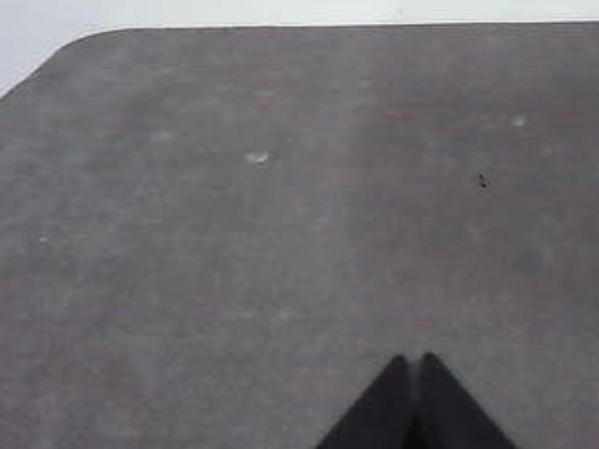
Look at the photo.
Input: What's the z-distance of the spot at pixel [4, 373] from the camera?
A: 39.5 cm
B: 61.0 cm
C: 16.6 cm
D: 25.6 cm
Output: A
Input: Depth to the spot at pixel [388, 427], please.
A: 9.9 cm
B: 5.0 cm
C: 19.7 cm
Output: A
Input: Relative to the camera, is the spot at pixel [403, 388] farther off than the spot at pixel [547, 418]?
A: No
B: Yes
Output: A
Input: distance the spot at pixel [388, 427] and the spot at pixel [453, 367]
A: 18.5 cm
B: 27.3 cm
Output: B
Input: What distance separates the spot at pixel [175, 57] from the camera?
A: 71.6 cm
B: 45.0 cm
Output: A
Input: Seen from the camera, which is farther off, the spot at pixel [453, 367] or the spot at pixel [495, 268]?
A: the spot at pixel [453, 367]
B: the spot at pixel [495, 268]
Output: B
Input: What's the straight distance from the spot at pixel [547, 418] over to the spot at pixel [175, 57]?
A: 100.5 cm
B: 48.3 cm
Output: B
